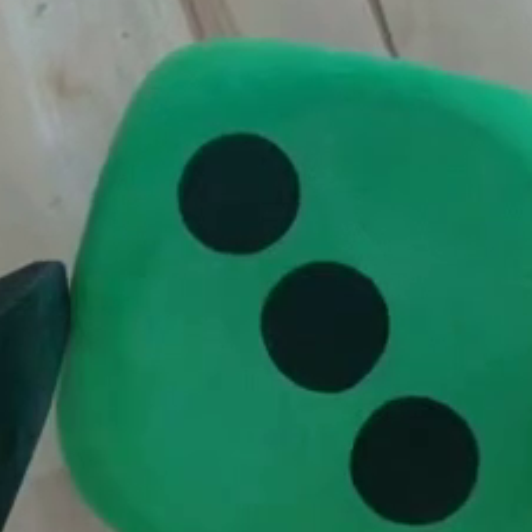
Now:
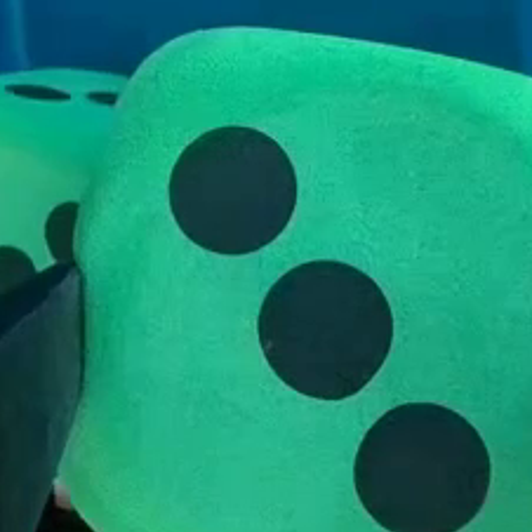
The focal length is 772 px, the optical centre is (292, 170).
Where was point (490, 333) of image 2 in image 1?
moved
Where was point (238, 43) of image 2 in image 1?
moved
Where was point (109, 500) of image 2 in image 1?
moved
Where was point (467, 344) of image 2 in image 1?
moved
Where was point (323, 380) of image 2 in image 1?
moved
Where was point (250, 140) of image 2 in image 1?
moved
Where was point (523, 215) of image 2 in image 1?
moved
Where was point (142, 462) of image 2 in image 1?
moved
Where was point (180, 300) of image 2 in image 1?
moved
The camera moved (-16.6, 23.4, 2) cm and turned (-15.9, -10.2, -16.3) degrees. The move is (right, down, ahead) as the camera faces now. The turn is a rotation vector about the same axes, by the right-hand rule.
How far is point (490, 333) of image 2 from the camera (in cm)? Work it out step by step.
Match in image 1: it moved, so can't triangulate
Depth by eye ~ 9.6 cm
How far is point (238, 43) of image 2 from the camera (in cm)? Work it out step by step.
Match in image 1: it moved, so can't triangulate
Depth by eye ~ 10.4 cm
